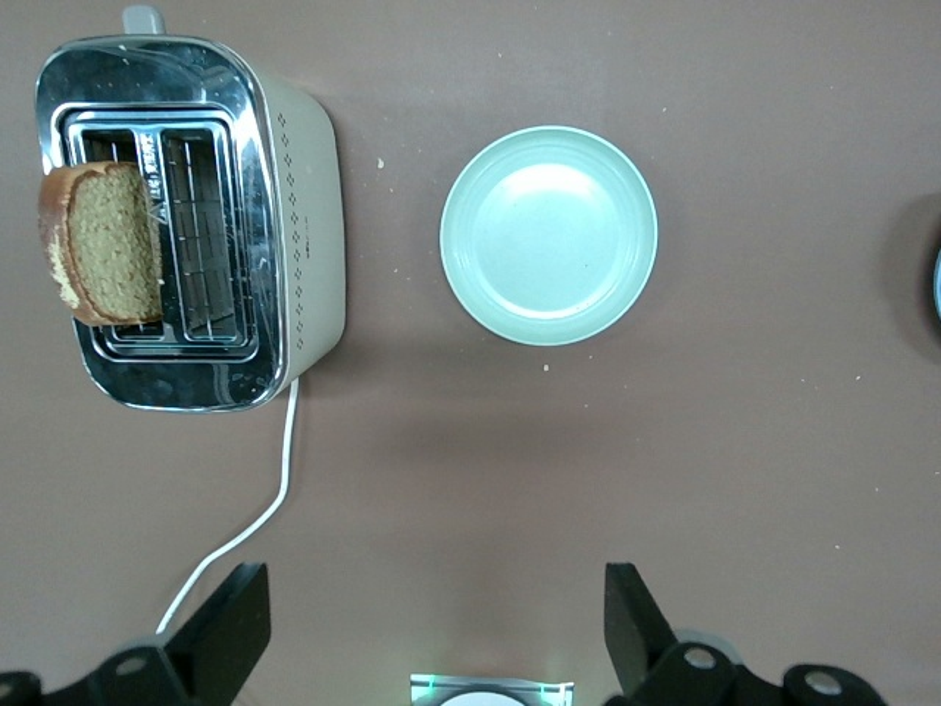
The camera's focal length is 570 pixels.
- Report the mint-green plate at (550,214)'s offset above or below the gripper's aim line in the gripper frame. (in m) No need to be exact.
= up 0.16
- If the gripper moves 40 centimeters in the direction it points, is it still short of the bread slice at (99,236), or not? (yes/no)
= no
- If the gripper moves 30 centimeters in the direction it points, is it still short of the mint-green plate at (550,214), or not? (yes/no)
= yes
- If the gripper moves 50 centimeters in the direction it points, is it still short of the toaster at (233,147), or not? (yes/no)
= no
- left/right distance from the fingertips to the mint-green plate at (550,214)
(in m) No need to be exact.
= right 0.08
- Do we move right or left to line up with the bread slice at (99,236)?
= left
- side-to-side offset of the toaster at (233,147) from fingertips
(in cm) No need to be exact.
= left 14
